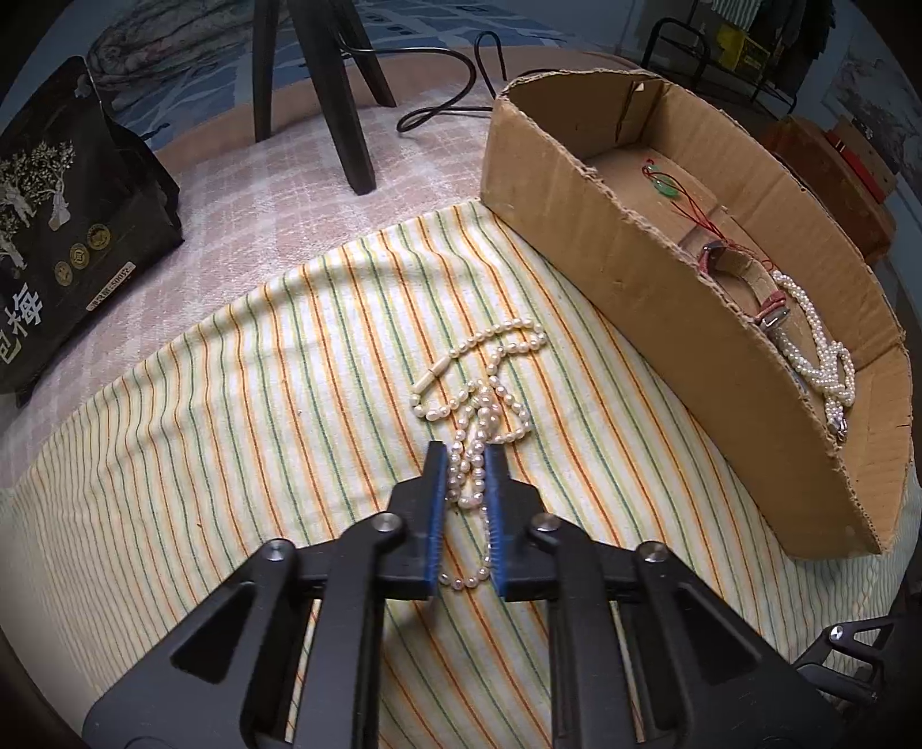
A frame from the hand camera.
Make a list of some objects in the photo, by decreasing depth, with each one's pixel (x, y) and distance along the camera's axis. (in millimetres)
red cord necklace: [668, 185], 177 mm
pearl necklace: [480, 404], 128 mm

